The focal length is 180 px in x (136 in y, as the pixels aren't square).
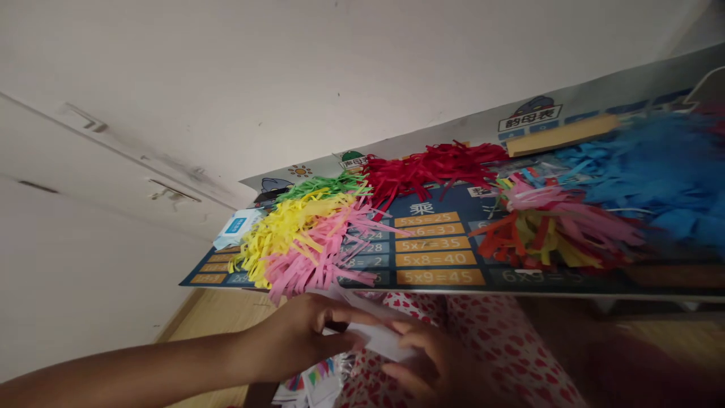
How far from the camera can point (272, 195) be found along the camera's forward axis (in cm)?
84.5

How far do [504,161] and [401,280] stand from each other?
0.449 meters

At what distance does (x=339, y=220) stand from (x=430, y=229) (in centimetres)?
22.1

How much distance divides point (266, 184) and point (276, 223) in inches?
13.82

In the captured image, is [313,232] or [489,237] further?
[313,232]

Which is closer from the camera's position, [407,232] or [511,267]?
[511,267]

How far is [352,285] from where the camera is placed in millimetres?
341

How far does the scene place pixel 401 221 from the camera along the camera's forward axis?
0.422m

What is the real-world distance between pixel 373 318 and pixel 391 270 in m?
0.148

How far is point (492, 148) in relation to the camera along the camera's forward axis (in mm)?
491

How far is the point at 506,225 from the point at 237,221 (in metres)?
0.749

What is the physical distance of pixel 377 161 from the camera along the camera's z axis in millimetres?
591

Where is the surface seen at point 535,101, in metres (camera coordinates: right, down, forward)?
(0.390, -0.315, 0.414)

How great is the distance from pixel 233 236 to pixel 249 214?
10.5cm

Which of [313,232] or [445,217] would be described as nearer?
[445,217]

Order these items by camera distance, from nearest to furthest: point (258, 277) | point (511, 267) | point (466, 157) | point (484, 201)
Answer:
point (511, 267), point (484, 201), point (258, 277), point (466, 157)

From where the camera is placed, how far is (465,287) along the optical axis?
27.9cm

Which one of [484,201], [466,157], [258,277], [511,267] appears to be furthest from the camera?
[466,157]

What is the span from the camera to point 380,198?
1.650 feet

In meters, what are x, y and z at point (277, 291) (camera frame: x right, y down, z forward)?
(-0.193, 0.253, 0.386)

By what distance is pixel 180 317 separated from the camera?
1442 mm

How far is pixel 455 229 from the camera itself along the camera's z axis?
360mm

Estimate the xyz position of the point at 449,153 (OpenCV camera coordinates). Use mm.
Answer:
(217, -175, 470)
